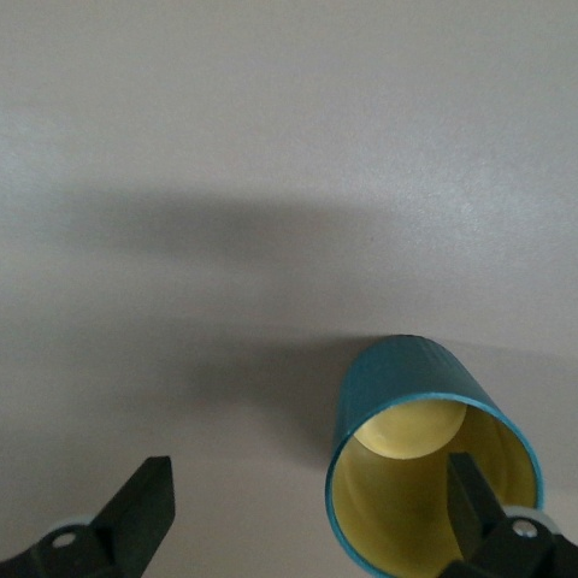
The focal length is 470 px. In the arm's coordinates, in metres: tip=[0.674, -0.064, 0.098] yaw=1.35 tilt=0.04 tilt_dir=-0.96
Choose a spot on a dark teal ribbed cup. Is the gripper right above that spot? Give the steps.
Dark teal ribbed cup: at (405, 385)
Spot straight below the gripper: (326, 371)
Error right in the picture ≈ 0.035 m
Error up in the picture ≈ 0.019 m, ignoring height (the point only appears below the landing spot because of the viewpoint)
Picture right, in the arm's axes = (cos(yaw), sin(yaw)) = (cos(1.35), sin(1.35)) = (0.219, 0.976)
Picture up, in the arm's axes = (-sin(yaw), cos(yaw)) = (-0.976, 0.219)
Move = error right · picture right + error up · picture up = 0.035 · (0.219, 0.976) + 0.019 · (-0.976, 0.219) = (-0.011, 0.038) m
Target = tip + move = (0.674, -0.064) + (-0.011, 0.038) = (0.663, -0.026) m
Distance to move = √((-0.011)² + 0.038²) = 0.040 m
Lined up (within 0.02 m)? 0.040 ≥ 0.02, so no
